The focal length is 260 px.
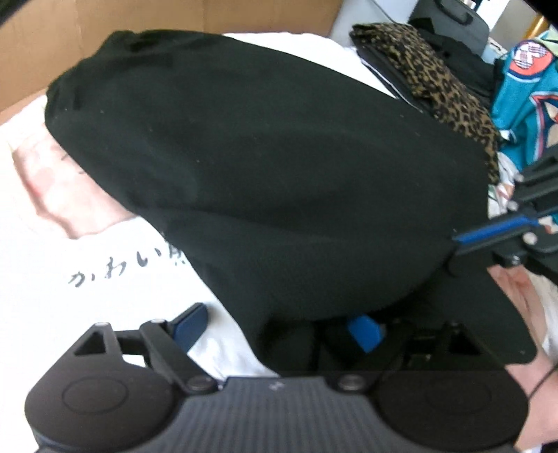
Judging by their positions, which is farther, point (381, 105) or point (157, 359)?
point (381, 105)

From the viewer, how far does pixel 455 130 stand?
13.21 inches

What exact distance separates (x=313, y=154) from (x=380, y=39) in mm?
397

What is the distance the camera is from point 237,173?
7.31 inches

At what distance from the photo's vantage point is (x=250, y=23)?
0.36 metres

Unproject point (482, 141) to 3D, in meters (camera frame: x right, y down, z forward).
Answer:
(0.357, -0.178, 0.330)

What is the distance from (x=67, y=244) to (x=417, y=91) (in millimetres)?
507

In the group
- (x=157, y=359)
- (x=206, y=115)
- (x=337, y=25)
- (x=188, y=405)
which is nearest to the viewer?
(x=188, y=405)

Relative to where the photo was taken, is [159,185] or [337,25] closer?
[159,185]

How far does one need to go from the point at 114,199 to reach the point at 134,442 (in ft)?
0.59

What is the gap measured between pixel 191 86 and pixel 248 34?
24.8 centimetres

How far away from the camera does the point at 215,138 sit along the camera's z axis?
197mm

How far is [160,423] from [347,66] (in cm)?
49.1

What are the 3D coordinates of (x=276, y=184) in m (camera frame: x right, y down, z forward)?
(-0.003, -0.042, 0.188)

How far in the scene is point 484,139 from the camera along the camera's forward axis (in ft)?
1.08

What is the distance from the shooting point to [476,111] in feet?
1.10

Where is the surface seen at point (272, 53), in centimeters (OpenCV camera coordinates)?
(-1.0, -25.8, 28.7)

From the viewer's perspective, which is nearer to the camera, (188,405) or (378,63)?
(188,405)

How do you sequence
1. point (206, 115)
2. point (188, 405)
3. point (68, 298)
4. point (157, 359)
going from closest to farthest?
point (188, 405)
point (157, 359)
point (68, 298)
point (206, 115)

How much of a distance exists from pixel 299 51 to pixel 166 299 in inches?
16.30

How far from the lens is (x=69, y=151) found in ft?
0.55

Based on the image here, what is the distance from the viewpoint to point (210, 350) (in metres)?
0.14

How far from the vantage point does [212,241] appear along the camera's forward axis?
158mm
